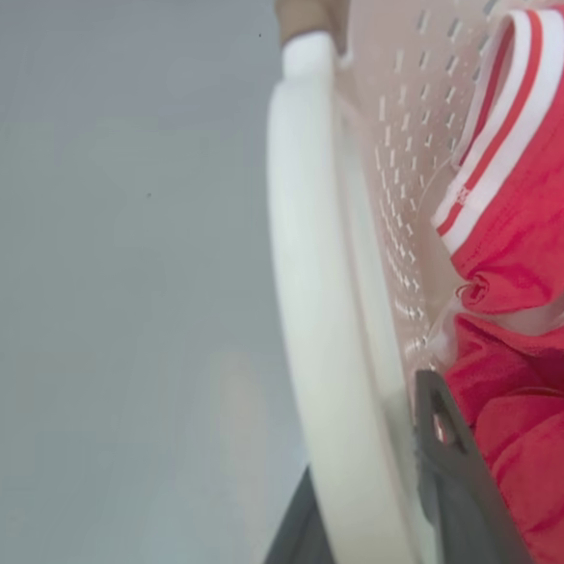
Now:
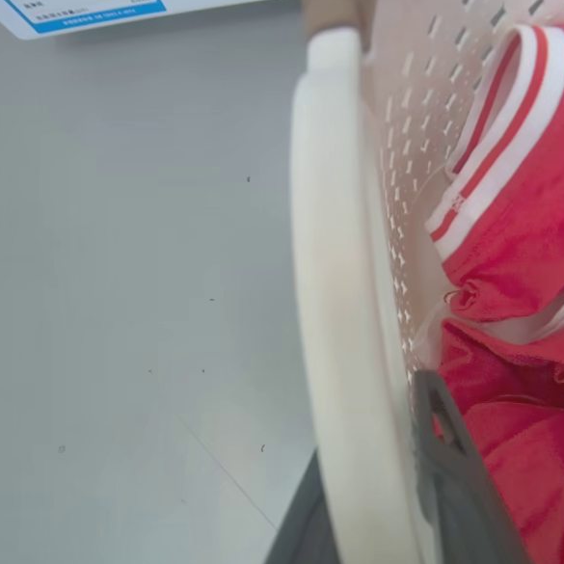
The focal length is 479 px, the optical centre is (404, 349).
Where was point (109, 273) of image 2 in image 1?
[190, 95]
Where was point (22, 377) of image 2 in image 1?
[143, 149]
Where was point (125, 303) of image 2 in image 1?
[199, 110]
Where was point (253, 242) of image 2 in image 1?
[268, 78]
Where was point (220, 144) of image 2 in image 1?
[249, 28]
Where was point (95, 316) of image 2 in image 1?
[183, 117]
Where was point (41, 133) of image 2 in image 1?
[152, 23]
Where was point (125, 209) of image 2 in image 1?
[198, 62]
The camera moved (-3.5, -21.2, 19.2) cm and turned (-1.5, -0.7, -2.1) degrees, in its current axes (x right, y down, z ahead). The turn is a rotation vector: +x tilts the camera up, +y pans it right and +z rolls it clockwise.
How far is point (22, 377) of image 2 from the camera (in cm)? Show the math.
In image 1: (143, 149)
Lens distortion: too large to triangulate
Depth by eye ≈ 22.8 cm
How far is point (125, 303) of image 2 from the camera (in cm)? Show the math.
In image 1: (199, 110)
Lens distortion: small
With the camera's turn undone = (199, 110) rotated by (1.5, 0.7, 2.1) degrees = (212, 88)
Shift in y = 88 - 303 = -215 px
Pixels from centre = 88 - 349 = -261 px
Depth = (focal length * move down - pixels from centre * move ahead) / shift = (479 * (-21.2) - (-261) * 19.2) / (-215) = (-10154.8 - (-5011.2)) / (-215) = -5143.6 / (-215) = 23.9 cm
